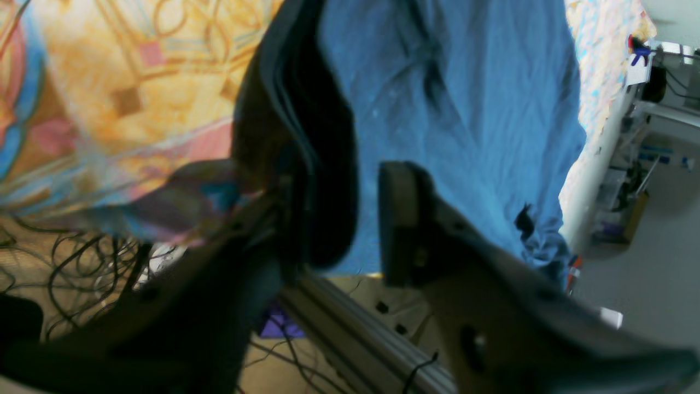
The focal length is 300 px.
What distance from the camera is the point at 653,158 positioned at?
1379 millimetres

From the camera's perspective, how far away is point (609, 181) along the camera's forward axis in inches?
45.68

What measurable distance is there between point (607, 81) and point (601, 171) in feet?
1.691

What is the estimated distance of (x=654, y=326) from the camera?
1.364 meters

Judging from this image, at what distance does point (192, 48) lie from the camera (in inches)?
3.98

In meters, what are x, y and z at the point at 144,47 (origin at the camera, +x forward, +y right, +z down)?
(0.093, -0.067, -0.048)

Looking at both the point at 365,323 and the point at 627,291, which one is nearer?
the point at 365,323

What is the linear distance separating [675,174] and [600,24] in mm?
1462

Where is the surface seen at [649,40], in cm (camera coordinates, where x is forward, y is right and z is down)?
(78.1, 79.0, -42.9)

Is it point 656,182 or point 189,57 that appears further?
point 656,182

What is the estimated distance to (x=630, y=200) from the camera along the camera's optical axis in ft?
4.232

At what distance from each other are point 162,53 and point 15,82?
37mm

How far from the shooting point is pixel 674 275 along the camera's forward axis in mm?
1342

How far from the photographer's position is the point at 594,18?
43.0cm

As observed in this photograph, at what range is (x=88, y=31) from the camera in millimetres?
83

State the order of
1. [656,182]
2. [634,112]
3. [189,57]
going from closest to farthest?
[189,57], [634,112], [656,182]

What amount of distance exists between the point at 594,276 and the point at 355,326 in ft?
5.723

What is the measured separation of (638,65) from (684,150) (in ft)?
3.172

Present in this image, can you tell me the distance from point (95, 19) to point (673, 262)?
2.028 m

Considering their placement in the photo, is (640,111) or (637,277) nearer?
(640,111)

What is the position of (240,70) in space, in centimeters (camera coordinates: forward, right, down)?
(11.0, -4.3, -4.8)

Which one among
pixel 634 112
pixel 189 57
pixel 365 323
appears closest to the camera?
pixel 189 57

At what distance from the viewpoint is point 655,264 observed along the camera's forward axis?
1388mm
